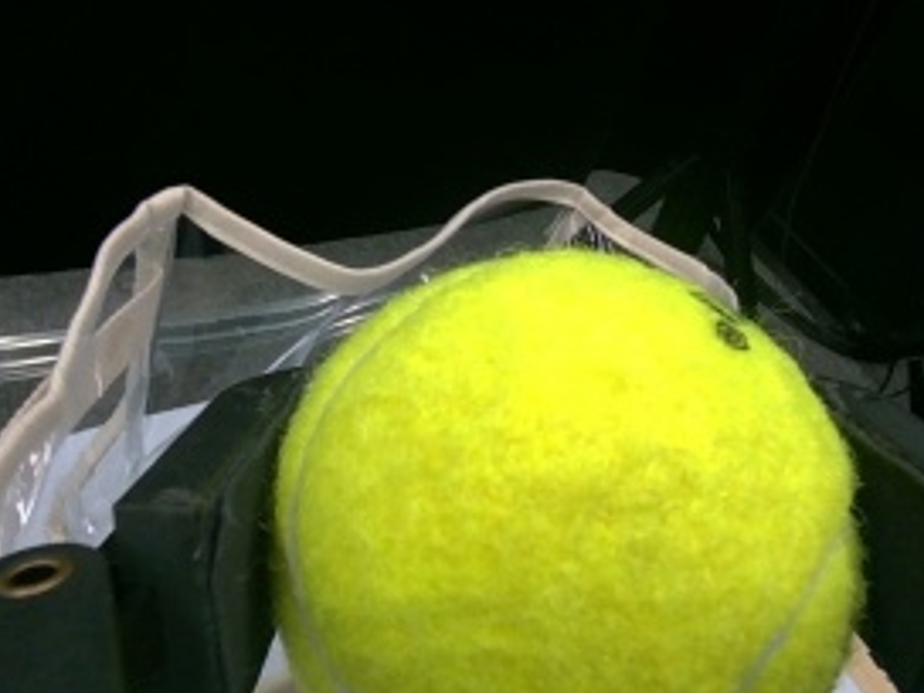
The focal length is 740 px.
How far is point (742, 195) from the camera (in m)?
1.433
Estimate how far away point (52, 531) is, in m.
0.352
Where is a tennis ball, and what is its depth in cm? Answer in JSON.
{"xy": [569, 558], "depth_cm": 6.4}
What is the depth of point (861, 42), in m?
1.213
